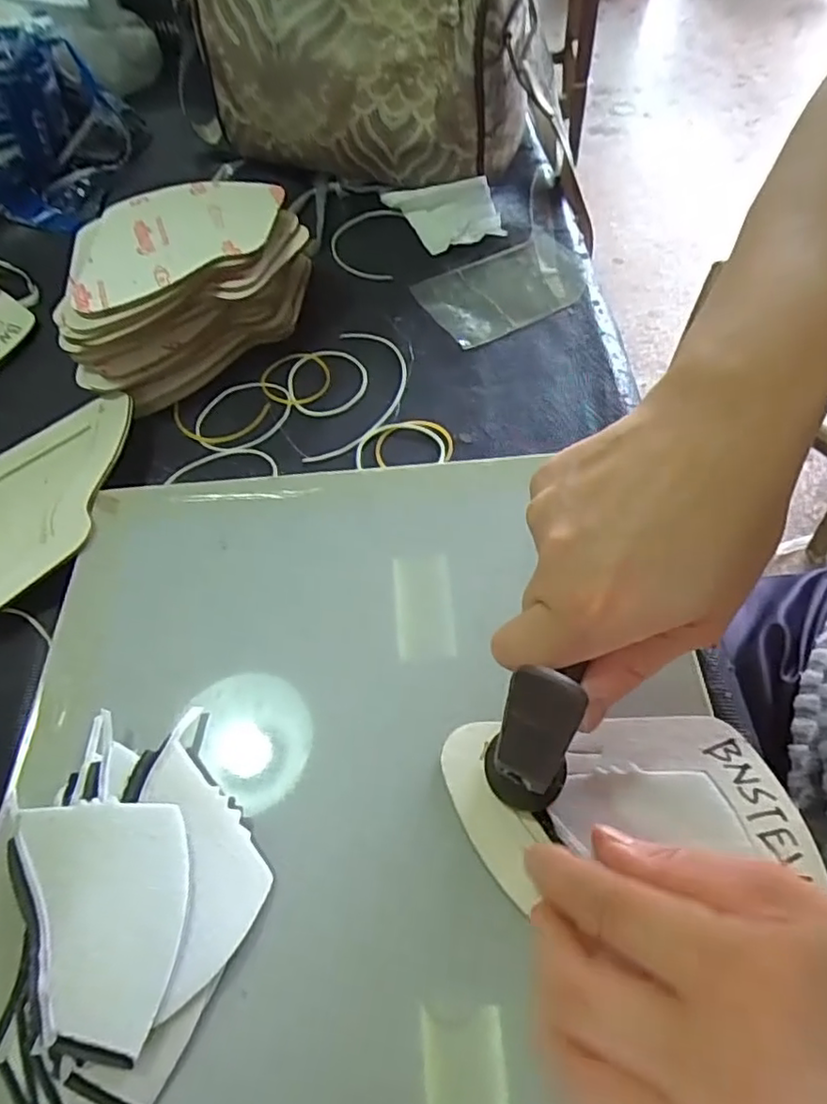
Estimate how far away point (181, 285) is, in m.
0.381
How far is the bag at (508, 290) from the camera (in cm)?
43.3
